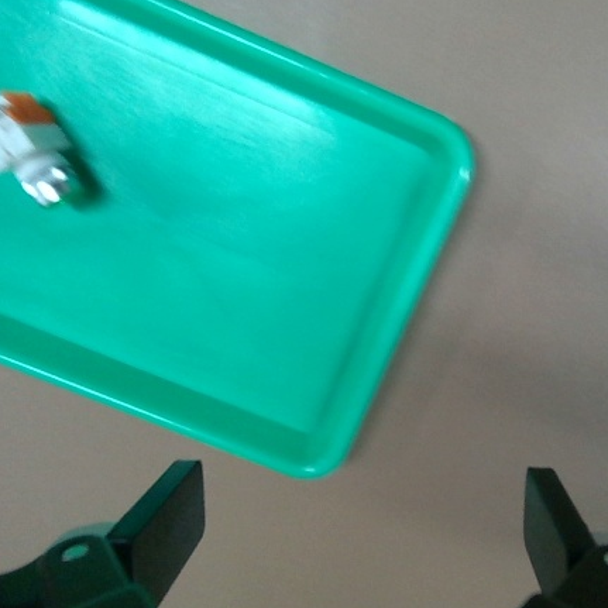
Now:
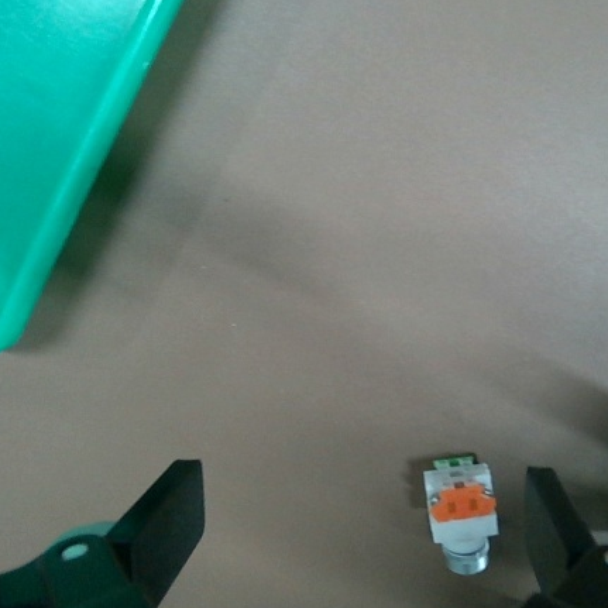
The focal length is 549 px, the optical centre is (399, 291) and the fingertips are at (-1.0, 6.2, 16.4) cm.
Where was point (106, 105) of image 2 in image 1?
[409, 288]
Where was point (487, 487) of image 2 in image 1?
out of view
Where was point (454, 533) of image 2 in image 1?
out of view
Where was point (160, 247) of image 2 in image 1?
[424, 379]
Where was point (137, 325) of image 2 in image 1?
[412, 436]
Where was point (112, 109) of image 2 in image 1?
[414, 292]
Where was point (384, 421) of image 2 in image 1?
[601, 484]
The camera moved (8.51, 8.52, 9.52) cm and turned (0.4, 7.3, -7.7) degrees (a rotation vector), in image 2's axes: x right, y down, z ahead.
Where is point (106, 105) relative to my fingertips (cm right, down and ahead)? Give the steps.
Match in image 1: (409, 288)
Lens distortion: small
With the camera's turn undone = (409, 288) rotated by (-0.4, -7.3, 7.7) degrees = (339, 288)
Shift in x = 339 - 106 = 233 px
Pixels from centre = 339 - 399 = -60 px
Depth = (focal length * move right - pixels from centre * move ahead) / shift = (549 * 8.51 - (-60) * 9.52) / 233 = (4671.99 - (-571.2)) / 233 = 5243.19 / 233 = 22.5 cm
Right of the camera: about -12.2 cm
Down from the camera: about -7.7 cm
From the fingertips = (right, down, depth) - fingertips = (-12.2, -7.7, 22.5) - (-1.0, 6.2, 16.4) = (-11.2, -13.9, 6.1) cm
Would the fingertips close on that exact spot? no
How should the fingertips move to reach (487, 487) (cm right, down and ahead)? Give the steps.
Match in image 1: out of view, so can't triangulate
Depth by eye: about 30.3 cm
Right of the camera = (x - centre x) * depth / focal length = (487 - 399) * 30.3 / 549 = 4.9 cm
Down from the camera = (y - centre y) * depth / focal length = (487 - 291) * 30.3 / 549 = 10.8 cm
From the fingertips = (right, down, depth) - fingertips = (4.9, 10.8, 30.3) - (-1.0, 6.2, 16.4) = (5.9, 4.6, 13.9) cm
Would the fingertips close on that exact spot? no
